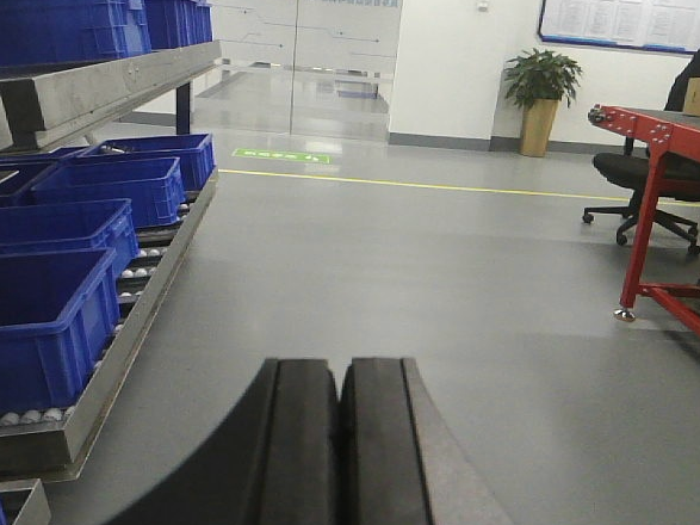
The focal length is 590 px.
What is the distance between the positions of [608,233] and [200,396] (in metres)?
2.66

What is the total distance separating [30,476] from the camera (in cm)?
96.0

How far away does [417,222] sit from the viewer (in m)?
3.30

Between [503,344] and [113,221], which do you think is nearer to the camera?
[113,221]

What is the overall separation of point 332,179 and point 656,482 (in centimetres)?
286.7

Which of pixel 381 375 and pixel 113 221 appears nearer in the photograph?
pixel 381 375

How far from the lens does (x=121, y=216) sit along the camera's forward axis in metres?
1.55

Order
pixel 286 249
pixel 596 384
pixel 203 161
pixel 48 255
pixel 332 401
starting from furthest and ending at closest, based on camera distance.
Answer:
pixel 286 249 > pixel 203 161 > pixel 596 384 > pixel 48 255 > pixel 332 401

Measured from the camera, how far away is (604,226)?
11.666ft

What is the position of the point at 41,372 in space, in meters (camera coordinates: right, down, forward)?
(-0.527, 0.188, 0.999)

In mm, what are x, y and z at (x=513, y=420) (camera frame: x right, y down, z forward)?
(467, 450, 1720)

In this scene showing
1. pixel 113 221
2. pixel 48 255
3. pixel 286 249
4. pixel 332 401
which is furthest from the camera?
pixel 286 249

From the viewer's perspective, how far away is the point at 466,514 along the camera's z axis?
7.8cm

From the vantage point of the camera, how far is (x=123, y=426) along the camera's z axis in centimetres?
152.9

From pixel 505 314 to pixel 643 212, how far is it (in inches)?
25.94

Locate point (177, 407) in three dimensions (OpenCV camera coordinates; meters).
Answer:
(-0.474, 0.398, 1.621)

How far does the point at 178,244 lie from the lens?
1785 millimetres

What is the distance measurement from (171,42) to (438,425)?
6.006 feet

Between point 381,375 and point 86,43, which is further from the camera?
point 86,43

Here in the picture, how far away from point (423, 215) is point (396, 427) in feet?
11.08

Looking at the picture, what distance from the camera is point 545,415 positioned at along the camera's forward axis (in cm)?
175.8

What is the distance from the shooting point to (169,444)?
1.49 m

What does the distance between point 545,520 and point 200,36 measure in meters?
1.90
